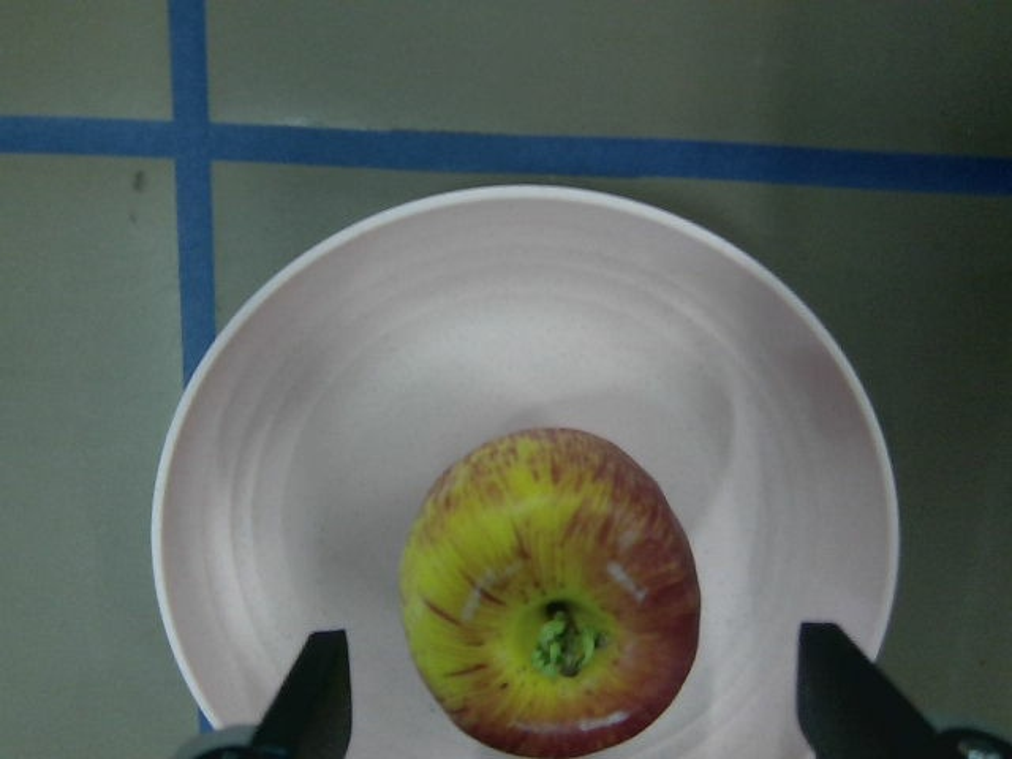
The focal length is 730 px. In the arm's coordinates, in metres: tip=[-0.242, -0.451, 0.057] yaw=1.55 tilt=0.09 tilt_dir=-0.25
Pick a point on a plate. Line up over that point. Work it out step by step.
Plate: at (468, 317)
Going straight down, the gripper lands at: (566, 644)
Offset right in the image ~ -0.024 m
Offset up in the image ~ 0.067 m
Image right, in the arm's axes = (cos(yaw), sin(yaw)) = (cos(1.55), sin(1.55)) = (0.021, 1.000)
Image up, in the arm's axes = (-sin(yaw), cos(yaw)) = (-1.000, 0.021)
Move = offset right * image right + offset up * image up = -0.024 * (0.021, 1.000) + 0.067 * (-1.000, 0.021) = (-0.068, -0.023) m
Target = tip + move = (-0.242, -0.451) + (-0.068, -0.023) = (-0.310, -0.474) m
Distance to move = sqrt((-0.068)**2 + (-0.023)**2) = 0.072 m
Lined up before the move (within 0.02 m)? 0.072 >= 0.02, so no
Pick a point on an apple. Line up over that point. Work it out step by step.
Apple: at (549, 585)
Going straight down, the gripper lands at: (566, 644)
Offset right in the image ~ -0.004 m
Offset up in the image ~ 0.019 m
Image right, in the arm's axes = (cos(yaw), sin(yaw)) = (cos(1.55), sin(1.55)) = (0.021, 1.000)
Image up, in the arm's axes = (-sin(yaw), cos(yaw)) = (-1.000, 0.021)
Move = offset right * image right + offset up * image up = -0.004 * (0.021, 1.000) + 0.019 * (-1.000, 0.021) = (-0.019, -0.004) m
Target = tip + move = (-0.242, -0.451) + (-0.019, -0.004) = (-0.261, -0.455) m
Distance to move = sqrt((-0.019)**2 + (-0.004)**2) = 0.019 m
Lined up before the move (within 0.02 m)? 0.019 < 0.02, so yes
